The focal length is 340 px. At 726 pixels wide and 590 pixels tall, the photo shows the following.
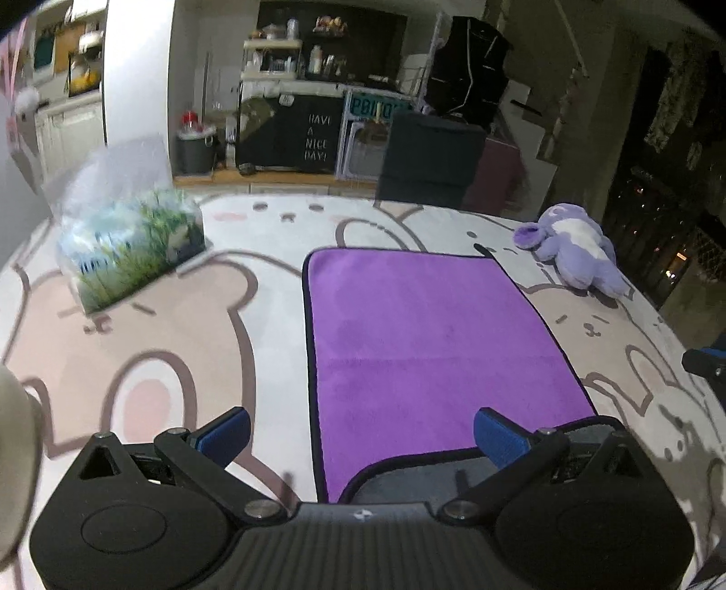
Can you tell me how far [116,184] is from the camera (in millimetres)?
254

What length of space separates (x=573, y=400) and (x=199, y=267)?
435mm

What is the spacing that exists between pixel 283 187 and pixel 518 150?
1420mm

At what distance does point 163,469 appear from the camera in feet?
0.27

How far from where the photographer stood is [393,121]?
939 millimetres

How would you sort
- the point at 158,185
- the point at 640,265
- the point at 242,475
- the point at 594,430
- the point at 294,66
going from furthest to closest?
the point at 640,265 > the point at 294,66 > the point at 158,185 > the point at 594,430 > the point at 242,475

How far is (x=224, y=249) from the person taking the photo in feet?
1.26

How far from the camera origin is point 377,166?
185.8cm

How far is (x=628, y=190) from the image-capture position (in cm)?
201.4

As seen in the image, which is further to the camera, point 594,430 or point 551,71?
point 551,71

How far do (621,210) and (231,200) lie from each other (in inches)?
121.06

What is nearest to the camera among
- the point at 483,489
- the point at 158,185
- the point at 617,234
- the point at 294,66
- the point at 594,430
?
the point at 483,489

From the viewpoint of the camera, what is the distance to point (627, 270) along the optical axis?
2194 mm

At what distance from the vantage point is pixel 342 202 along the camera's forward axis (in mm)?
525

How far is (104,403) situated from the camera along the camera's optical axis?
0.21 metres

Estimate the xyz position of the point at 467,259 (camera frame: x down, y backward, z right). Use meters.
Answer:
(-0.102, -0.454, 0.148)

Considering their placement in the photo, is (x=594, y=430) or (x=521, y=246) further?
(x=521, y=246)

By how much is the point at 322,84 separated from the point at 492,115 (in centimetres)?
102.2

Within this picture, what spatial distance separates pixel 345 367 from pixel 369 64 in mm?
2247

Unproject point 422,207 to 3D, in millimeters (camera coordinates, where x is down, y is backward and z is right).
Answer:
(-221, -568, 108)

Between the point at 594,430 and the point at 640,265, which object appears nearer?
the point at 594,430

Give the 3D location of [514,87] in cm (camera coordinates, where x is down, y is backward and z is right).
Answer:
(-149.0, -150.7, 93.2)

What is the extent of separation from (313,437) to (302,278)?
187 mm
